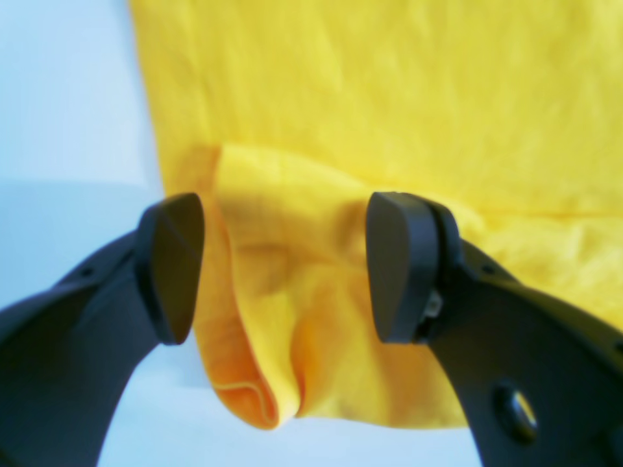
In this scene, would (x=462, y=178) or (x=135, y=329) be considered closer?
(x=135, y=329)

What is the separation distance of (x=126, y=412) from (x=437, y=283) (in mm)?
148

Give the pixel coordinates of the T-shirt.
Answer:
[391,98]

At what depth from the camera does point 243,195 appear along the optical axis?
0.118m

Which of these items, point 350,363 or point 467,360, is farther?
point 350,363

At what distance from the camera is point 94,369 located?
0.228 ft

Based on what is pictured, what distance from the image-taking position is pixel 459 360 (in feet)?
0.272

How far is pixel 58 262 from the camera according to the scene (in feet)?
0.445

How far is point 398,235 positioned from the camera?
86 millimetres

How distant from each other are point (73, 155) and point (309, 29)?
99mm

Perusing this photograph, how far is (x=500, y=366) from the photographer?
0.071 metres

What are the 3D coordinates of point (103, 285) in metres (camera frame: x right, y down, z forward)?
(-0.044, 0.011, 0.071)

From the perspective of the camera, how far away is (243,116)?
130mm

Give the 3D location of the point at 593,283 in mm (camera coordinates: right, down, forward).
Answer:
(104, 19, 134)

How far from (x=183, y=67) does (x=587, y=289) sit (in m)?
0.168

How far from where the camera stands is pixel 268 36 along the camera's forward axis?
12.5cm

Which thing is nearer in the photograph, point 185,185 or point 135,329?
point 135,329

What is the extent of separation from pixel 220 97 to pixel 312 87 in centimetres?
3.4
